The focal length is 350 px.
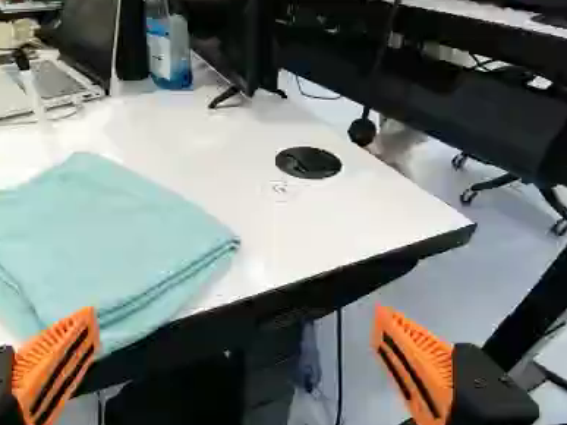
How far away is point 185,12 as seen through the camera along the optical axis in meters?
0.741

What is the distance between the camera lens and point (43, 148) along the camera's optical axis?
47.2cm

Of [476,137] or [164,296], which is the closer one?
[164,296]

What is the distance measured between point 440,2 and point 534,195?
5.883 feet

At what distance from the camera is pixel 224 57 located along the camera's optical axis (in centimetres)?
63.4

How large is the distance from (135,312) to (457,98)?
524 mm

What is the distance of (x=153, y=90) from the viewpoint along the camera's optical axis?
702 mm

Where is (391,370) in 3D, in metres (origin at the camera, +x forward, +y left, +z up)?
(0.166, -0.049, -0.073)

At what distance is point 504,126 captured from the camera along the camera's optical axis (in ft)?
1.677

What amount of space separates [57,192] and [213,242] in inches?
7.68

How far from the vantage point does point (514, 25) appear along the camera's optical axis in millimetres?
443

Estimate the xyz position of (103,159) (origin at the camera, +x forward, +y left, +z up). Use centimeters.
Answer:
(42.2, 22.9, 6.8)

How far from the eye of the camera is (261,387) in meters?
0.475

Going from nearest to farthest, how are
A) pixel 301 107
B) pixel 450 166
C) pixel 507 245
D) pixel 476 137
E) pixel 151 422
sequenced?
1. pixel 476 137
2. pixel 301 107
3. pixel 151 422
4. pixel 507 245
5. pixel 450 166

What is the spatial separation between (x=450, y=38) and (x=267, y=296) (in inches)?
16.44

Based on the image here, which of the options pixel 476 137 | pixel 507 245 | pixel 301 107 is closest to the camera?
pixel 476 137

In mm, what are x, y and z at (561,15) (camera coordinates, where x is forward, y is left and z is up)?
(498, -340, 242)

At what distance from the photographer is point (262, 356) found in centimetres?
43.5

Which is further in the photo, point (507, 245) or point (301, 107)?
point (507, 245)

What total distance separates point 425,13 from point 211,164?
35.1cm

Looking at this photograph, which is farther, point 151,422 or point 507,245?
point 507,245

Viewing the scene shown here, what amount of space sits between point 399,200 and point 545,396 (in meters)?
1.044

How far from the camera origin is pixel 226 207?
39.9 cm
